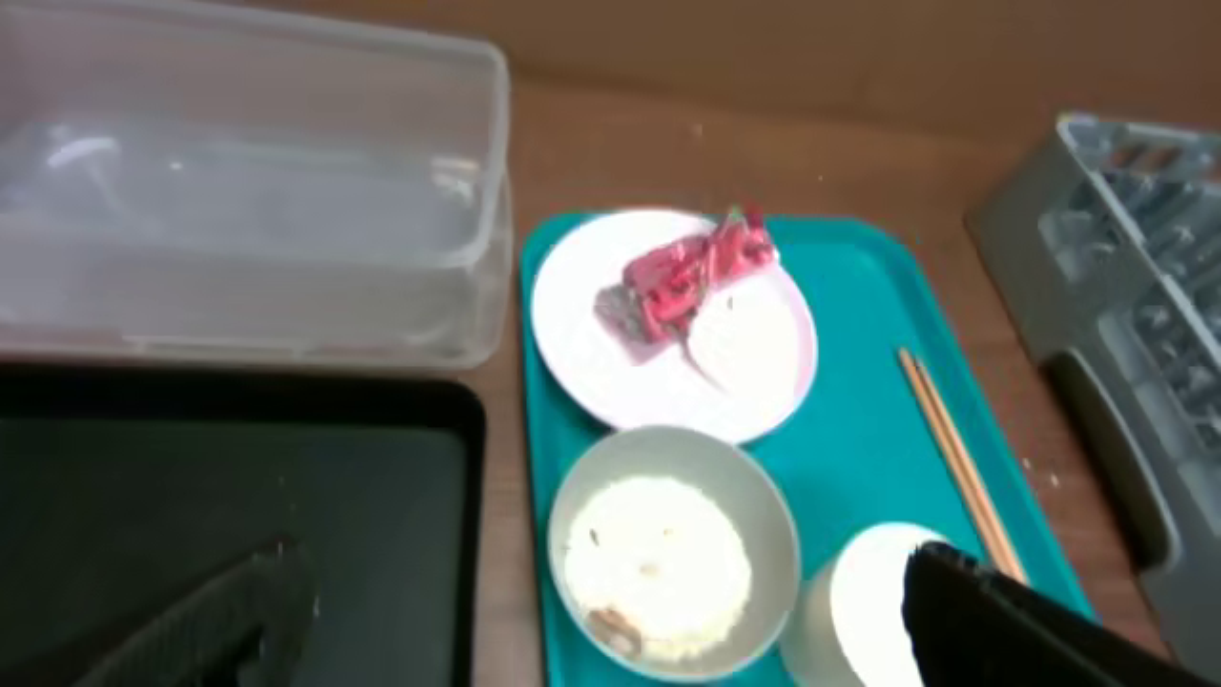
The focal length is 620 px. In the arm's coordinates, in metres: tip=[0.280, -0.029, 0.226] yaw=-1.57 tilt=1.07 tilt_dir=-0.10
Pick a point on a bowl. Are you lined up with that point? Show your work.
Bowl: pixel (672, 544)
Going straight down, the gripper lands: below the picture
Error right in the picture ~ 0.073 m
Error up in the picture ~ 0.072 m
Picture right, in the arm's axes = (cos(yaw), sin(yaw)) = (cos(-1.57), sin(-1.57)) = (0.001, -1.000)
Picture up, in the arm's axes = (-sin(yaw), cos(yaw)) = (1.000, 0.001)
Move = error right * picture right + error up * picture up = 0.073 * (0.001, -1.000) + 0.072 * (1.000, 0.001) = (0.072, -0.073) m
Goal = tip + move = (0.280, -0.029) + (0.072, -0.073) = (0.352, -0.102) m
Distance to move = sqrt(0.072**2 + (-0.073)**2) = 0.103 m
Lined up (within 0.02 m)? 0.103 >= 0.02, so no
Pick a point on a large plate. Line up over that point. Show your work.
Large plate: pixel (765, 353)
Going straight down, the gripper lands: below the picture
Error right in the picture ~ 0.143 m
Error up in the picture ~ 0.203 m
Picture right, in the arm's axes = (cos(yaw), sin(yaw)) = (cos(-1.57), sin(-1.57)) = (0.001, -1.000)
Picture up, in the arm's axes = (-sin(yaw), cos(yaw)) = (1.000, 0.001)
Move = error right * picture right + error up * picture up = 0.143 * (0.001, -1.000) + 0.203 * (1.000, 0.001) = (0.203, -0.143) m
Goal = tip + move = (0.280, -0.029) + (0.203, -0.143) = (0.483, -0.172) m
Distance to move = sqrt(0.203**2 + (-0.143)**2) = 0.248 m
Lined up before the move (within 0.02 m)? 0.248 >= 0.02, so no
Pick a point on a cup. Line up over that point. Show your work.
Cup: pixel (861, 602)
Going straight down, the gripper lands: below the picture
Error right in the picture ~ 0.133 m
Error up in the picture ~ 0.032 m
Picture right, in the arm's axes = (cos(yaw), sin(yaw)) = (cos(-1.57), sin(-1.57)) = (0.001, -1.000)
Picture up, in the arm's axes = (-sin(yaw), cos(yaw)) = (1.000, 0.001)
Move = error right * picture right + error up * picture up = 0.133 * (0.001, -1.000) + 0.032 * (1.000, 0.001) = (0.032, -0.133) m
Goal = tip + move = (0.280, -0.029) + (0.032, -0.133) = (0.312, -0.162) m
Distance to move = sqrt(0.032**2 + (-0.133)**2) = 0.137 m
Lined up before the move (within 0.02 m)? 0.137 >= 0.02, so no
